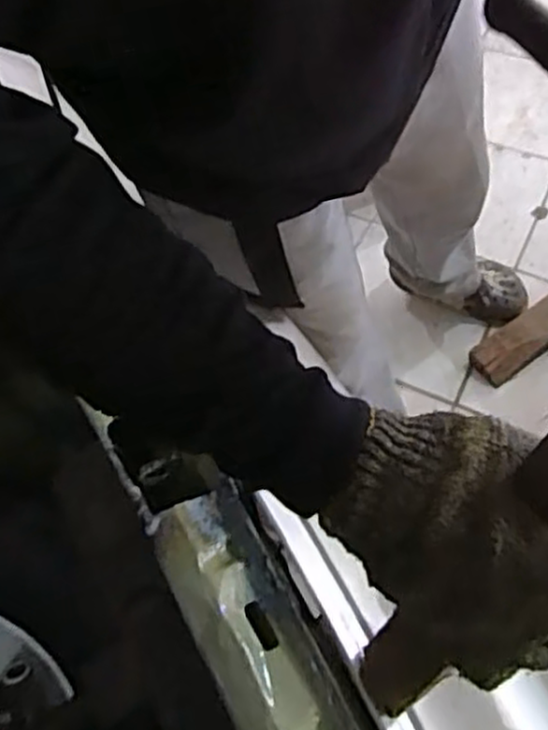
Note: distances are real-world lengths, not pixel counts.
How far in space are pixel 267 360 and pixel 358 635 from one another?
0.717 ft

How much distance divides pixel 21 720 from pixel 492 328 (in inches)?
36.78

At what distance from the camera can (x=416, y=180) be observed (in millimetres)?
819

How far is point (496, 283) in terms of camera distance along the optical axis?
1336 mm

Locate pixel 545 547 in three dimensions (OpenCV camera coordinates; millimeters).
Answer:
(120, 76, 332)

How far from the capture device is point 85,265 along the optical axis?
1.079 ft

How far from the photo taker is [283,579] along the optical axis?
51.1 centimetres

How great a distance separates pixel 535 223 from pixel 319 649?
3.972 feet

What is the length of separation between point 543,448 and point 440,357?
102.3cm

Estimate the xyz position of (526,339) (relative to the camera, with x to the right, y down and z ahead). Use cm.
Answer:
(45.9, -5.2, 130.3)

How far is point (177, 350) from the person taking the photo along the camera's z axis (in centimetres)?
34.9

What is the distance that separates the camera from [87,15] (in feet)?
0.89

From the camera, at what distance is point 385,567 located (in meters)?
0.37

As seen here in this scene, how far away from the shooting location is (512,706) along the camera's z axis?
1.615ft

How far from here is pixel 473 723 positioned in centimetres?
47.7

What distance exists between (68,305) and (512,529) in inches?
8.46

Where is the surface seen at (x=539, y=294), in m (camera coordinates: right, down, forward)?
(0.498, -0.135, 1.332)

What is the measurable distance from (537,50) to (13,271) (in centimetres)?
32.3
